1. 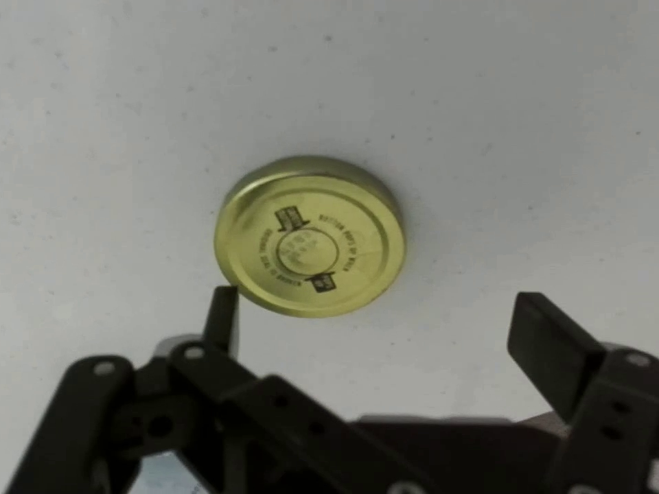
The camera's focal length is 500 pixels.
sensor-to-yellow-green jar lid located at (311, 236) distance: 17.1 centimetres
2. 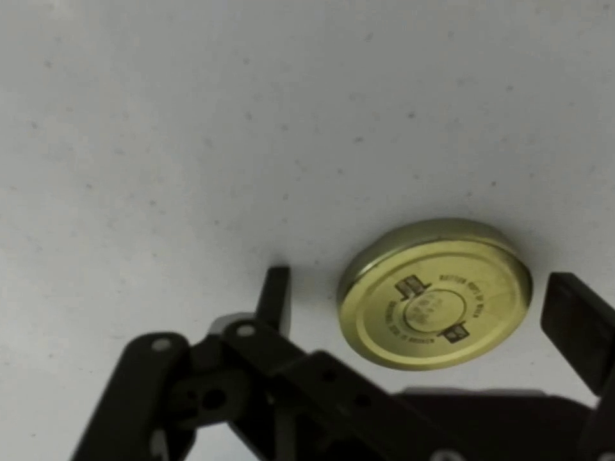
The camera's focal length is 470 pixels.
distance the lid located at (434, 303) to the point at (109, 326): 11.3 centimetres
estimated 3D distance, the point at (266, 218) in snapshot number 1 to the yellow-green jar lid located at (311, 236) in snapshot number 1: 1.7 centimetres
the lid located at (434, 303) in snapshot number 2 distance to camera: 15.8 centimetres
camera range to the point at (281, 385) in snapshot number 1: 9.5 centimetres
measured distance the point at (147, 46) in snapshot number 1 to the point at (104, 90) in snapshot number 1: 2.0 centimetres
